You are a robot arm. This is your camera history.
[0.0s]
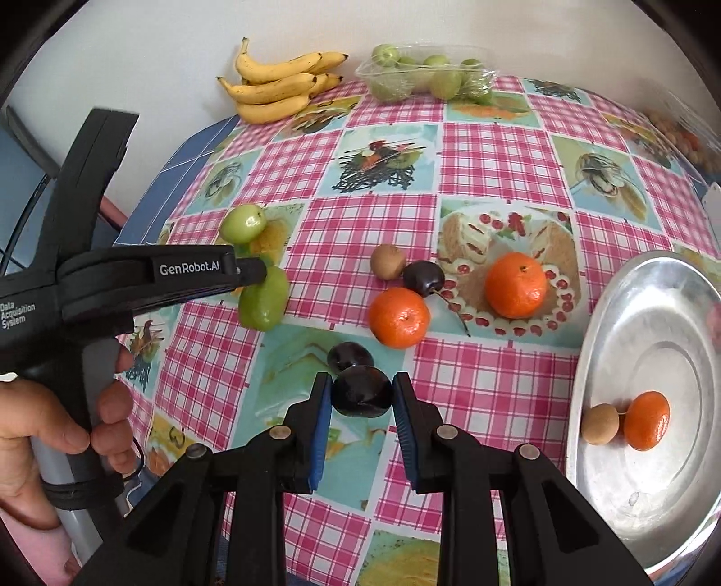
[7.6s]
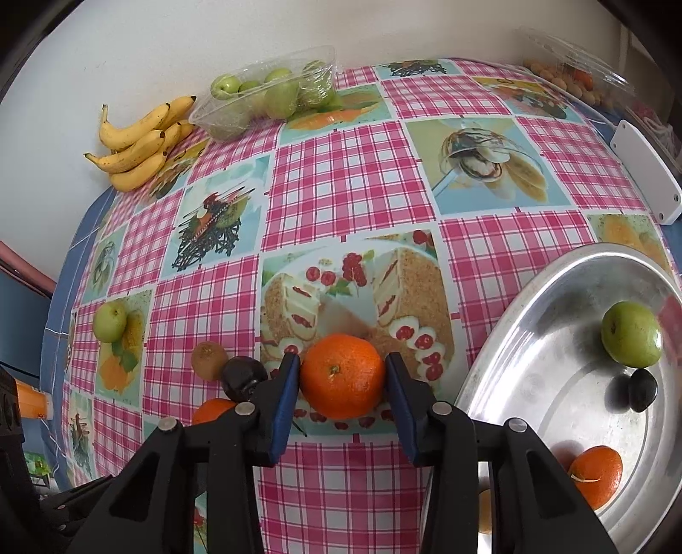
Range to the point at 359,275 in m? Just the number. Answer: 0.152
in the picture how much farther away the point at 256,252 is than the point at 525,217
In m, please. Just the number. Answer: 0.043
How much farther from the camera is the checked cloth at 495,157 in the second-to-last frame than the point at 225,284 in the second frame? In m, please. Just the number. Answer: 0.033
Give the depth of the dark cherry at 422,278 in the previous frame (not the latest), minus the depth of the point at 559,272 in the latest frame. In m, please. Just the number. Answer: 0.078
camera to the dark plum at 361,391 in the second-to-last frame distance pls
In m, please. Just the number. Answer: 0.110
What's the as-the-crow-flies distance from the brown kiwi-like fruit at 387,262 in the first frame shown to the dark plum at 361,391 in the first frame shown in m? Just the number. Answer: 0.096
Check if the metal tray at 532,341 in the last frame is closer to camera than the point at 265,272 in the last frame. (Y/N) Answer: Y
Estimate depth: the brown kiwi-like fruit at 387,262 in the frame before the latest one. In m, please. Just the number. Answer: 0.179
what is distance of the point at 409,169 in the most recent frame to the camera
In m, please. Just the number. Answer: 0.173
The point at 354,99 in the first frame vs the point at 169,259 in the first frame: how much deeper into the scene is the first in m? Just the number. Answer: 0.254
